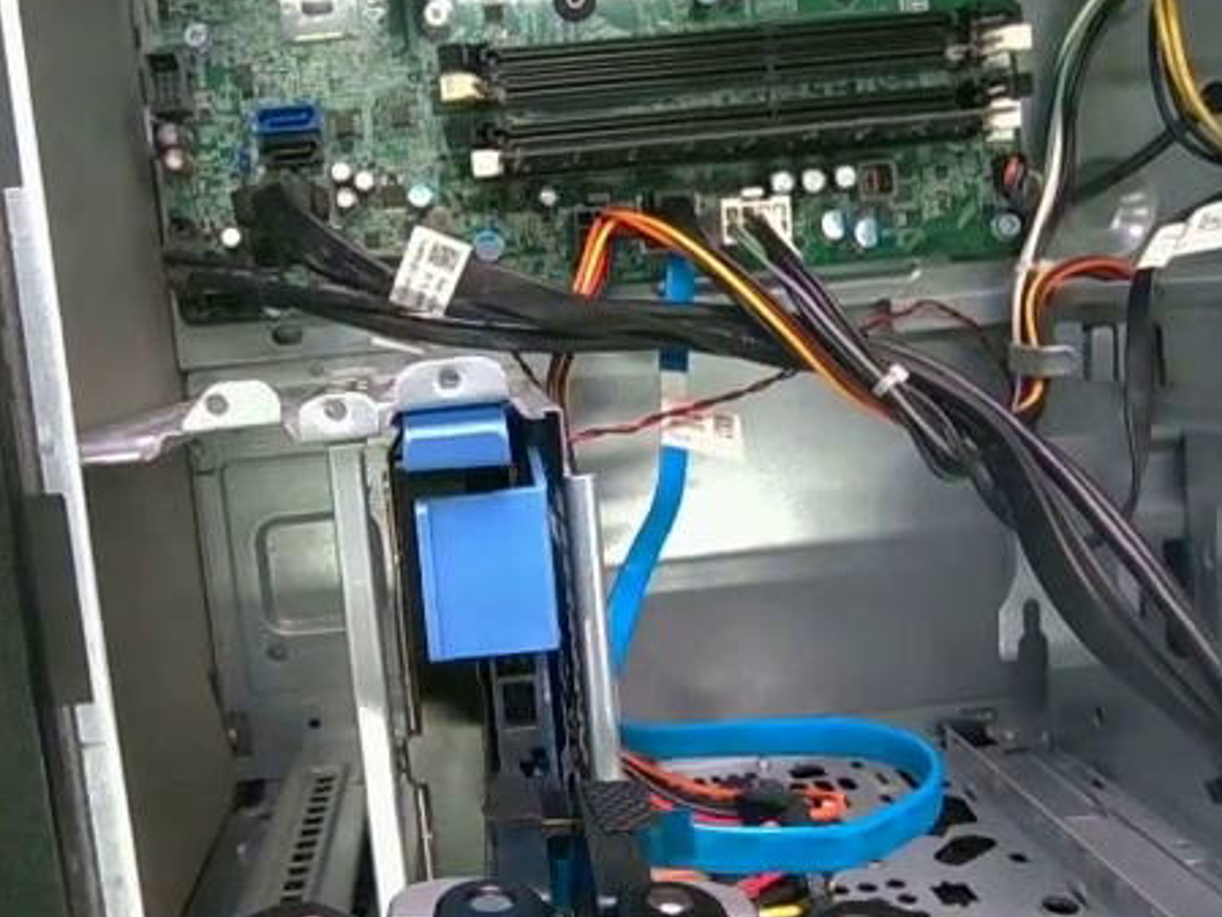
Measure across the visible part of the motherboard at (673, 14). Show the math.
Real span ≈ 24.2 cm
Edges: (140, 14), (1016, 14)
Apparent span = 1016 − 140 = 876 px
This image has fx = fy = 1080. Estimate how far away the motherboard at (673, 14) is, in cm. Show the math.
Depth = focal length × real span / apparent span = 1080 × 24.2 / 876 = 29.8 cm
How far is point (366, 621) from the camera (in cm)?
17.5
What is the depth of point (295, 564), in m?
0.33
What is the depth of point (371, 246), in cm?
30.3
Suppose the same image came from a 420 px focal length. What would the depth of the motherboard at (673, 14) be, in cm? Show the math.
Depth = focal length × real span / apparent span = 420 × 24.2 / 876 = 11.6 cm
